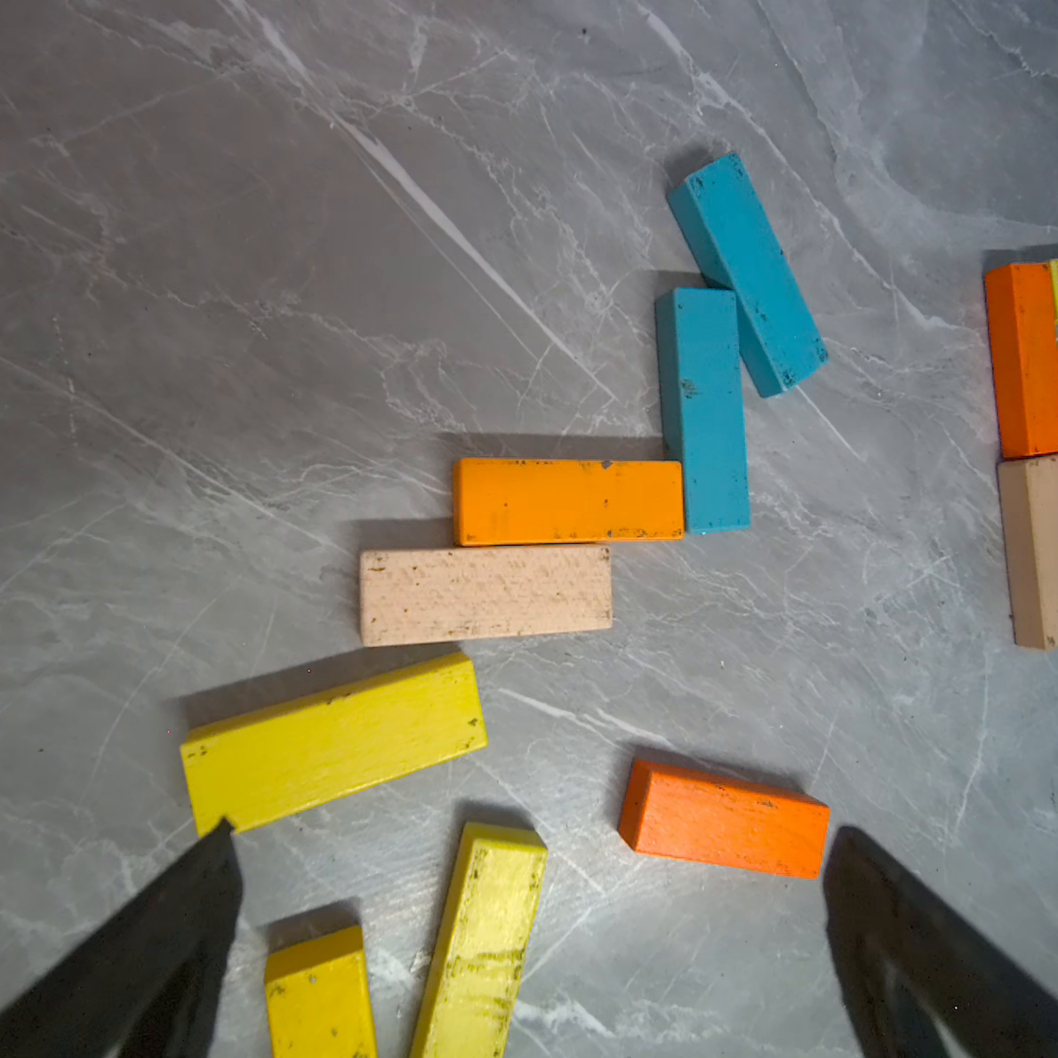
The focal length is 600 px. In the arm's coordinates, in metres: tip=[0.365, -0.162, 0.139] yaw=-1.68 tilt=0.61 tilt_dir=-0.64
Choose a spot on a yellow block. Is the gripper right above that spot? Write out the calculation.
Yellow block: pixel (275, 761)
Going straight down, the gripper lands at: (431, 708)
Gap right in the picture ≈ -0.047 m
Gap up in the picture ≈ -0.010 m
Picture right, in the arm's axes = (cos(yaw), sin(yaw)) = (cos(-1.68), sin(-1.68)) = (-0.109, -0.994)
Picture up, in the arm's axes = (-sin(yaw), cos(yaw)) = (0.994, -0.109)
Move = gap right × picture right + gap up × picture up = -0.047 × (-0.109, -0.994) + (-0.010) × (0.994, -0.109) = (-0.005, 0.048) m
Goal = tip + move = (0.365, -0.162) + (-0.005, 0.048) = (0.360, -0.114) m
Distance to move = √((-0.005)² + 0.048²) = 0.048 m
Lined up (within 0.02 m)? 0.048 ≥ 0.02, so no
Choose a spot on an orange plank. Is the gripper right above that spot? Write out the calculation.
Orange plank: pixel (695, 816)
Going straight down, the gripper lands at: (431, 708)
Gap right in the picture ≈ 0.100 m
Gap up in the picture ≈ -0.046 m
Picture right, in the arm's axes = (cos(yaw), sin(yaw)) = (cos(-1.68), sin(-1.68)) = (-0.109, -0.994)
Picture up, in the arm's axes = (-sin(yaw), cos(yaw)) = (0.994, -0.109)
Move = gap right × picture right + gap up × picture up = 0.100 × (-0.109, -0.994) + (-0.046) × (0.994, -0.109) = (-0.057, -0.094) m
Goal = tip + move = (0.365, -0.162) + (-0.057, -0.094) = (0.308, -0.256) m
Distance to move = √((-0.057)² + (-0.094)²) = 0.110 m
Lined up (within 0.02 m)? 0.110 ≥ 0.02, so no
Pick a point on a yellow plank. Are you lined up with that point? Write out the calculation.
Yellow plank: pixel (316, 975)
Going straight down, the gripper lands at: (431, 708)
Gap right in the picture ≈ -0.034 m
Gap up in the picture ≈ -0.073 m
Picture right, in the arm's axes = (cos(yaw), sin(yaw)) = (cos(-1.68), sin(-1.68)) = (-0.109, -0.994)
Picture up, in the arm's axes = (-sin(yaw), cos(yaw)) = (0.994, -0.109)
Move = gap right × picture right + gap up × picture up = -0.034 × (-0.109, -0.994) + (-0.073) × (0.994, -0.109) = (-0.069, 0.042) m
Goal = tip + move = (0.365, -0.162) + (-0.069, 0.042) = (0.296, -0.120) m
Distance to move = √((-0.069)² + 0.042²) = 0.081 m
Lined up (within 0.02 m)? 0.081 ≥ 0.02, so no
